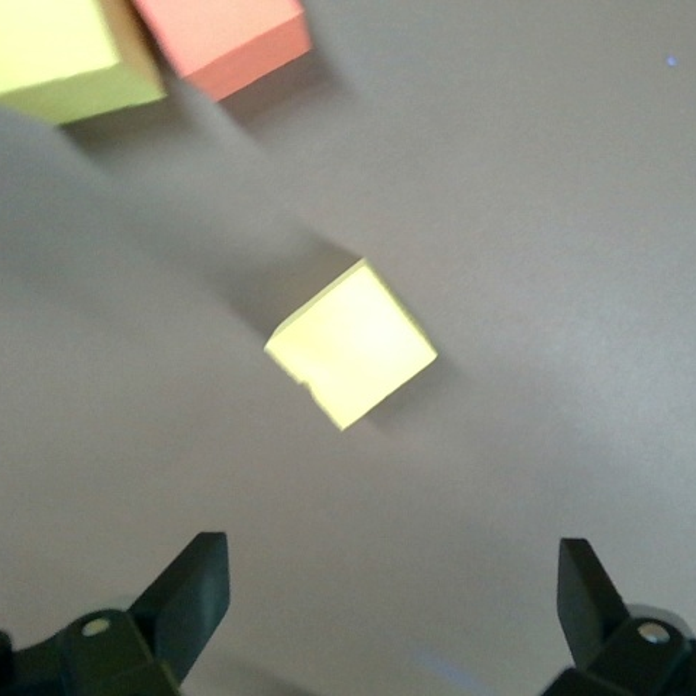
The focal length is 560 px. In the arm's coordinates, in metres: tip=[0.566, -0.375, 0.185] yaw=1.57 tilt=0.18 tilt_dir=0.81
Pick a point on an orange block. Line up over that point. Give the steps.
Orange block: at (219, 44)
Spot straight below the gripper: (373, 392)
Gap right in the picture ≈ -0.062 m
Gap up in the picture ≈ 0.178 m
Picture right, in the arm's axes = (cos(yaw), sin(yaw)) = (cos(1.57), sin(1.57)) = (0.001, 1.000)
Picture up, in the arm's axes = (-sin(yaw), cos(yaw)) = (-1.000, 0.001)
Move = gap right * picture right + gap up * picture up = -0.062 * (0.001, 1.000) + 0.178 * (-1.000, 0.001) = (-0.178, -0.062) m
Goal = tip + move = (0.566, -0.375) + (-0.178, -0.062) = (0.388, -0.437) m
Distance to move = sqrt((-0.178)^2 + (-0.062)^2) = 0.188 m
Lined up to begin with (within 0.02 m)? 0.188 >= 0.02, so no
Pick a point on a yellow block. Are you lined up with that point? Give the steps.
Yellow block: at (348, 344)
Spot straight below the gripper: (373, 392)
Gap right in the picture ≈ -0.012 m
Gap up in the picture ≈ 0.042 m
Picture right, in the arm's axes = (cos(yaw), sin(yaw)) = (cos(1.57), sin(1.57)) = (0.001, 1.000)
Picture up, in the arm's axes = (-sin(yaw), cos(yaw)) = (-1.000, 0.001)
Move = gap right * picture right + gap up * picture up = -0.012 * (0.001, 1.000) + 0.042 * (-1.000, 0.001) = (-0.042, -0.012) m
Goal = tip + move = (0.566, -0.375) + (-0.042, -0.012) = (0.524, -0.387) m
Distance to move = sqrt((-0.042)^2 + (-0.012)^2) = 0.044 m
Lined up (within 0.02 m)? 0.044 >= 0.02, so no
